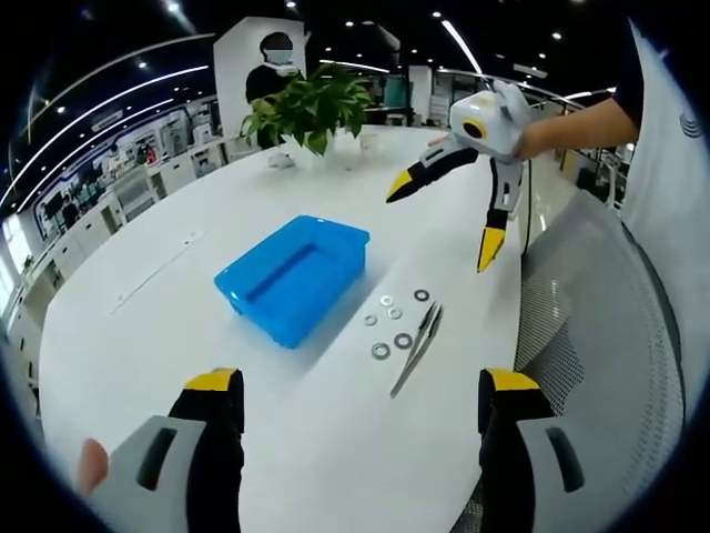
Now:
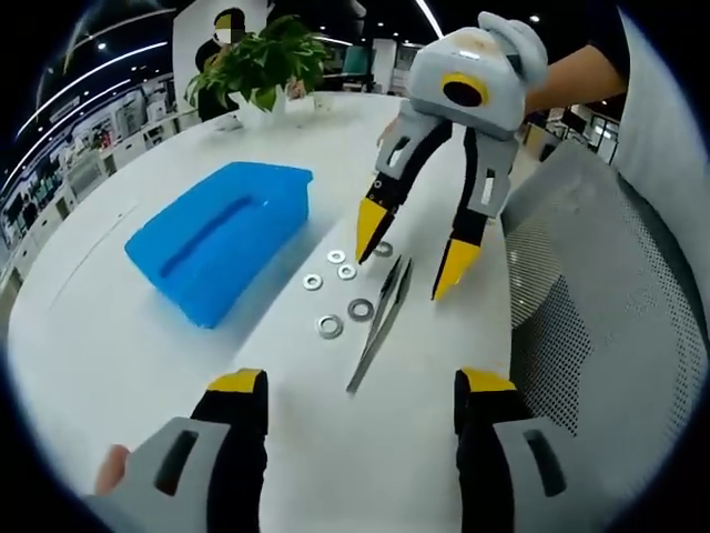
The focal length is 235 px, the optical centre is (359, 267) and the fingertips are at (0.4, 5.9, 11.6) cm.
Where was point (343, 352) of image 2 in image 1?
[389, 369]
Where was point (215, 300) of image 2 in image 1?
[296, 327]
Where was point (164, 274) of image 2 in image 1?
[250, 303]
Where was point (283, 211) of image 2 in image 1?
[346, 262]
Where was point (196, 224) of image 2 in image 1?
[273, 265]
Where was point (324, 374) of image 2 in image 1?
[375, 384]
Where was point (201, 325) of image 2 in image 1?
[284, 346]
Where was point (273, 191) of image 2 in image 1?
[337, 245]
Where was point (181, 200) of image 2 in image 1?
[262, 246]
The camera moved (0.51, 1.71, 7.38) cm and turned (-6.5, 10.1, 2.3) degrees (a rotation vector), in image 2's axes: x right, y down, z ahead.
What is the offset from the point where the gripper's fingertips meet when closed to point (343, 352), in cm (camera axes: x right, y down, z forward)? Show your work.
In image 1: (389, 369)
Lens distortion: too large to triangulate
Depth by eye ≈ 14.8 cm
Right of the camera ≈ -1.1 cm
Down from the camera ≈ 5.6 cm
From the fingertips = (right, down, depth) − fingertips = (-1.1, 5.6, 14.8) − (0.4, 5.9, 11.6) = (-1.5, -0.3, 3.2) cm
Between the fingers? no
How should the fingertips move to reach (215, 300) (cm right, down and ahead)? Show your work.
In image 1: (296, 327)
Lens distortion: too large to triangulate
Depth by eye ≈ 14.6 cm
Right of the camera ≈ -10.4 cm
Down from the camera ≈ 2.4 cm
From the fingertips = (right, down, depth) − fingertips = (-10.4, 2.4, 14.6) − (0.4, 5.9, 11.6) = (-10.8, -3.5, 3.0) cm
Between the fingers? no
